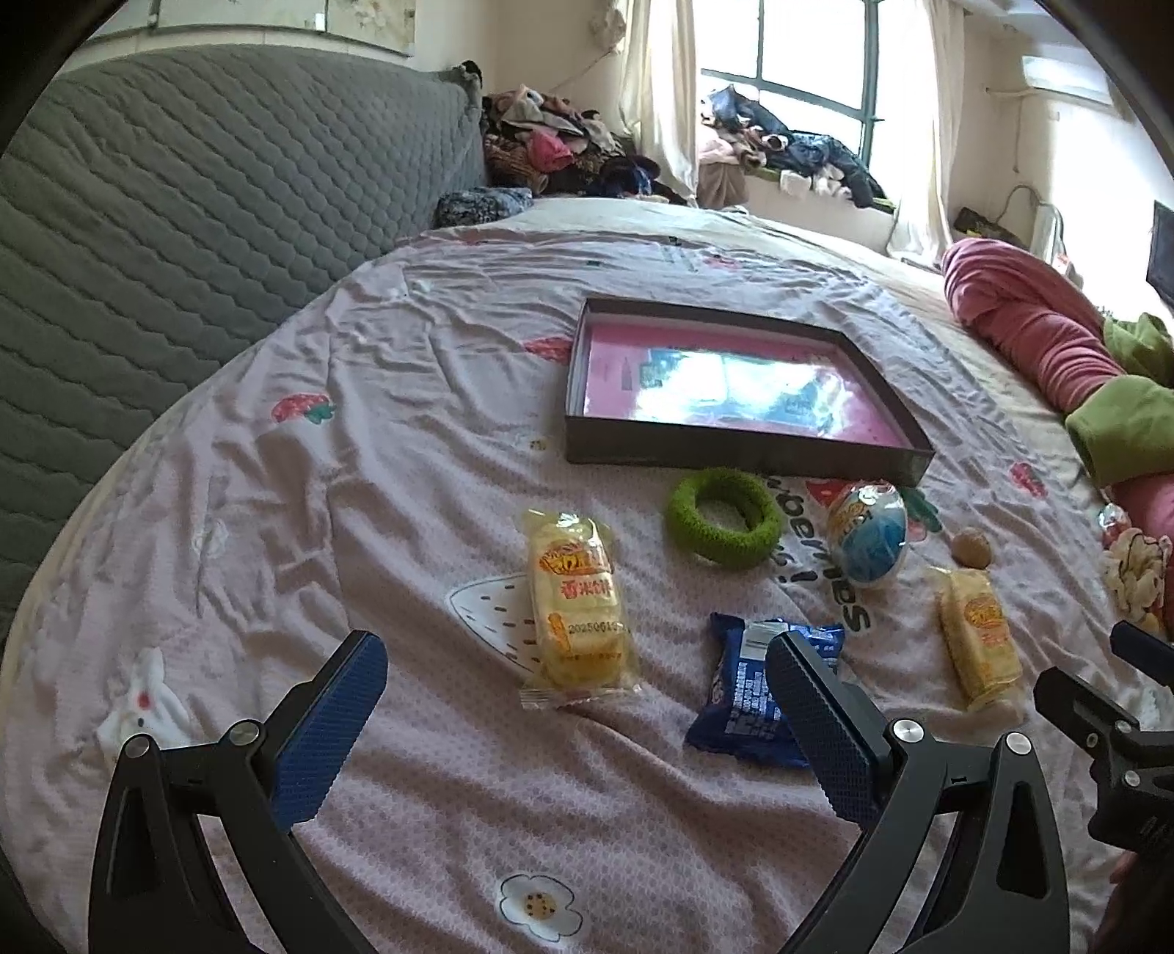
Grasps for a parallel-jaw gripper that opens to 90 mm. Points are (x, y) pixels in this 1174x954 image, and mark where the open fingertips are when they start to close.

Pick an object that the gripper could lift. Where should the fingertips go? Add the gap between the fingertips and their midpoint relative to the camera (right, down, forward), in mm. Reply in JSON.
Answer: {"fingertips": [[812, 506], [908, 583]], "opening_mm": 75, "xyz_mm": [160, 23, 223]}

